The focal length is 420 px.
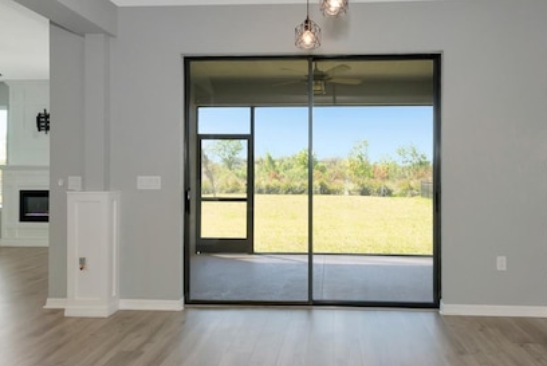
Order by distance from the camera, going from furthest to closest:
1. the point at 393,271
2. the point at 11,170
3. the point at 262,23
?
the point at 11,170 → the point at 393,271 → the point at 262,23

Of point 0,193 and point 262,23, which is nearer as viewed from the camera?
point 262,23

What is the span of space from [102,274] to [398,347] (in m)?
2.61

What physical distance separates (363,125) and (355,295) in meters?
1.72

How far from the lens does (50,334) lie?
3.50 m

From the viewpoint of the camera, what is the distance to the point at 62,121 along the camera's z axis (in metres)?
4.10

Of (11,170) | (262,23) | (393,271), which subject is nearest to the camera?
(262,23)

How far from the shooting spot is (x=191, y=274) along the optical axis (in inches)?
166

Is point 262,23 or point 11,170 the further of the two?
point 11,170

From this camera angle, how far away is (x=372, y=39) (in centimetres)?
370

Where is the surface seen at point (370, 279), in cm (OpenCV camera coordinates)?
(107, 105, 451)

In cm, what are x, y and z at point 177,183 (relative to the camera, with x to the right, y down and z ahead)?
(-87, -1, 401)

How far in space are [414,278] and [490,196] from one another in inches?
53.2

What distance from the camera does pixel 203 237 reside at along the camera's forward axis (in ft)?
14.5

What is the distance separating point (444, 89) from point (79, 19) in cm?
317

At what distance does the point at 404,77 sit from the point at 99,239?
323cm

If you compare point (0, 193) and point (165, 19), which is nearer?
point (165, 19)

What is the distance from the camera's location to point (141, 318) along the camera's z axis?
3828 millimetres

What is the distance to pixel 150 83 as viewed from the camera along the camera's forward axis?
4028mm

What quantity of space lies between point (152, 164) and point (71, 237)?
0.94 meters

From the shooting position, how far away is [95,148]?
13.1 ft

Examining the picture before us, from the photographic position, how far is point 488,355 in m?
2.81

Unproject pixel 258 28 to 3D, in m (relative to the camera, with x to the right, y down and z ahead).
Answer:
(-0.13, -1.43, 3.86)
